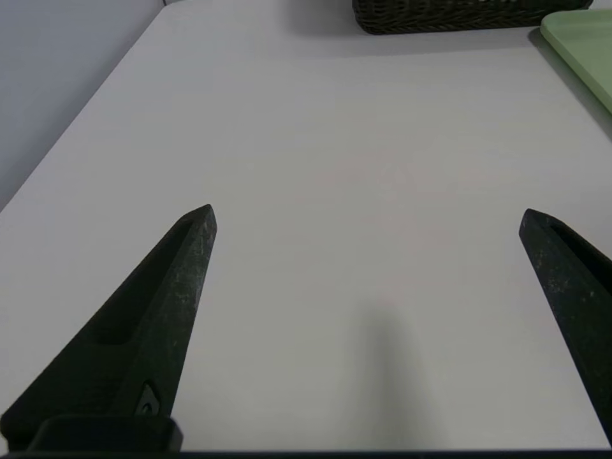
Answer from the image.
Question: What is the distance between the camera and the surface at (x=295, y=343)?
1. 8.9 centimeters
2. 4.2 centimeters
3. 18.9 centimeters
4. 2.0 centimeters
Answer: 3. 18.9 centimeters

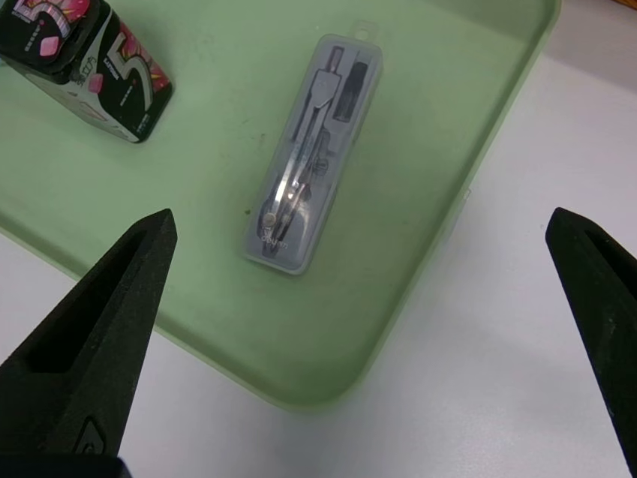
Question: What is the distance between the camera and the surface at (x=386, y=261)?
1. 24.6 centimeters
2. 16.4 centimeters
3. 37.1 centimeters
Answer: 1. 24.6 centimeters

